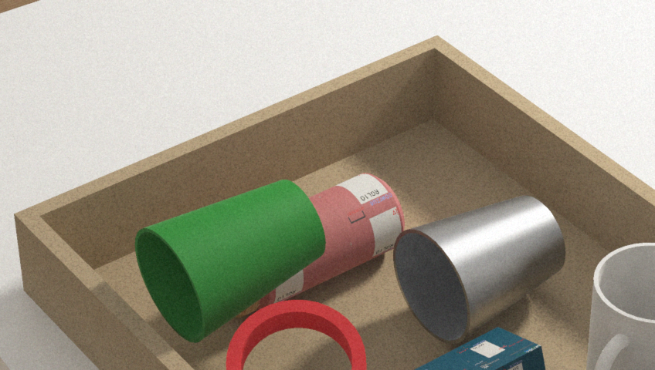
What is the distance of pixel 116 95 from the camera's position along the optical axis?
185.4 cm

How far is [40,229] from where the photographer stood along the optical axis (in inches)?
62.51

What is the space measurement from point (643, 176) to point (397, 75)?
216 mm

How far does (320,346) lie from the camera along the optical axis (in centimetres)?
158.9

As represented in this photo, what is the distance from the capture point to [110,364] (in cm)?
155.3

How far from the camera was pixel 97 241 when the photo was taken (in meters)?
1.650

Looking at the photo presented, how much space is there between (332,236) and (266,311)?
15.1 centimetres

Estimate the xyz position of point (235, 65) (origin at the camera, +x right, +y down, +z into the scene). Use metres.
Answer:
(-0.081, -0.104, 1.887)

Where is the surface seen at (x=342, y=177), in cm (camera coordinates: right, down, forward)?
(1.2, -0.6, 175.2)

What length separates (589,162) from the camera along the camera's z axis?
164.8 centimetres

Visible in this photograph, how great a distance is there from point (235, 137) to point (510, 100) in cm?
22.1

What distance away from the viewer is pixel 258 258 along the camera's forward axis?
59.26 inches

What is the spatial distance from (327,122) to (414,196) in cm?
9.3

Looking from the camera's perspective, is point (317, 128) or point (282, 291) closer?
point (282, 291)

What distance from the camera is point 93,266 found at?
1661mm

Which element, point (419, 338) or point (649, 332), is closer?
point (649, 332)

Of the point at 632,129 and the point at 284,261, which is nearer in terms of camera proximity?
the point at 284,261
